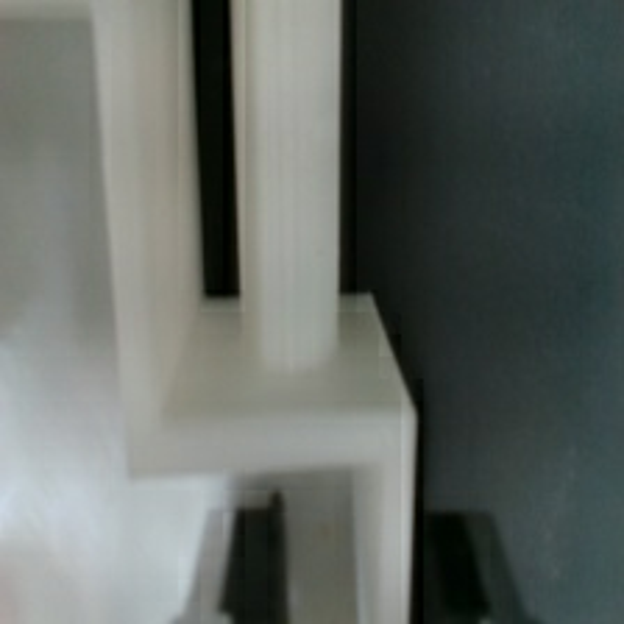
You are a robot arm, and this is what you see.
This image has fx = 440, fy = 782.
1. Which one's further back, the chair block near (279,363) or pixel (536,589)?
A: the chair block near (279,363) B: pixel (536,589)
B
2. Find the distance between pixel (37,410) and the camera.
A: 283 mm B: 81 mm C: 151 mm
B
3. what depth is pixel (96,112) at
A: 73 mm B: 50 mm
A
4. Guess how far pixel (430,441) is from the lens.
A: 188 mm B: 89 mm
B
